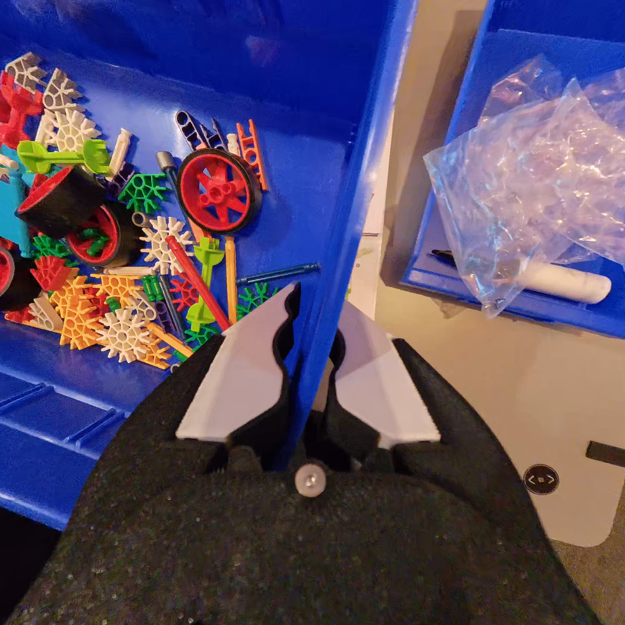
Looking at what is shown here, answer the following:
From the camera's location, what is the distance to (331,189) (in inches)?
6.04

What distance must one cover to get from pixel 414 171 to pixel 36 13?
0.30m

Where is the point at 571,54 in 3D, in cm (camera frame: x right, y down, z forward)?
(26.0, -25.9, 26.3)

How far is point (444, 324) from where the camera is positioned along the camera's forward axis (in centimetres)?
29.8

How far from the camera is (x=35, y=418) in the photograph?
0.14 meters

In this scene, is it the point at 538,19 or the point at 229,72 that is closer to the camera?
the point at 229,72

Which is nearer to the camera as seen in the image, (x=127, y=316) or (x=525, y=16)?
(x=127, y=316)

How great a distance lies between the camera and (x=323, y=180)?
0.15 meters

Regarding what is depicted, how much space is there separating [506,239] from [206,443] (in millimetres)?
271

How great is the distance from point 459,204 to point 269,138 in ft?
0.51

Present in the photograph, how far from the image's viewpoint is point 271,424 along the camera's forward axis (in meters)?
0.07

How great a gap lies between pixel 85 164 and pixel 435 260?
0.31 meters

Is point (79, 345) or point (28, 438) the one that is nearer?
point (28, 438)

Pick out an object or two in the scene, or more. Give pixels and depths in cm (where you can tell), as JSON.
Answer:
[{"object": "white cylinder", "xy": [568, 284], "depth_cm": 25.0}, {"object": "beige table", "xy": [456, 389]}, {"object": "red wheel", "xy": [218, 192], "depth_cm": 15.0}]

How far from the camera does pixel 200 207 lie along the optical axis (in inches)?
6.10

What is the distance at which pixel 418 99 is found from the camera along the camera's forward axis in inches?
11.40

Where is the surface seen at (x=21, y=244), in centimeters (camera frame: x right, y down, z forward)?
(-19.1, -4.5, 17.2)

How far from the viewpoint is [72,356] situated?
184 millimetres
